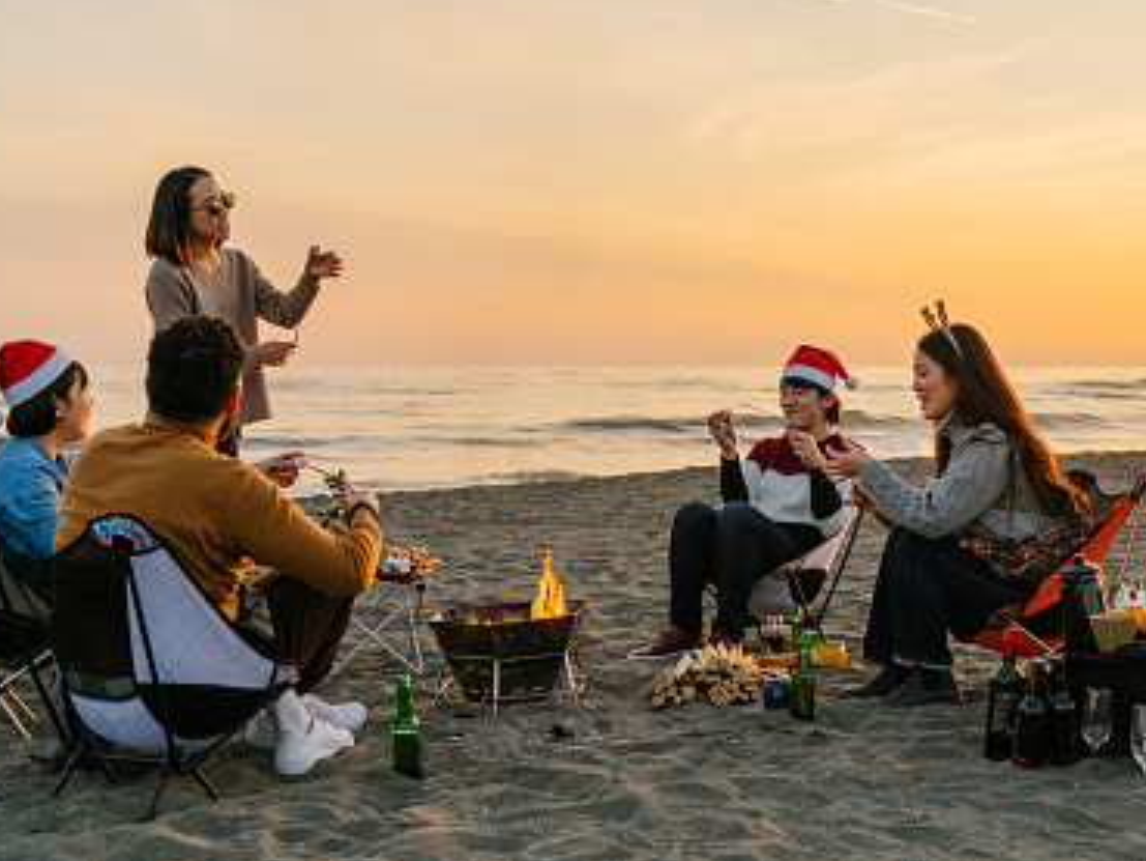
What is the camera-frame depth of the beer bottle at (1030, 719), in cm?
348.0
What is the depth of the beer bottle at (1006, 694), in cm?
355.7
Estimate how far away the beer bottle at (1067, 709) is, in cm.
349.4
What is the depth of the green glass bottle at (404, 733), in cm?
342.6
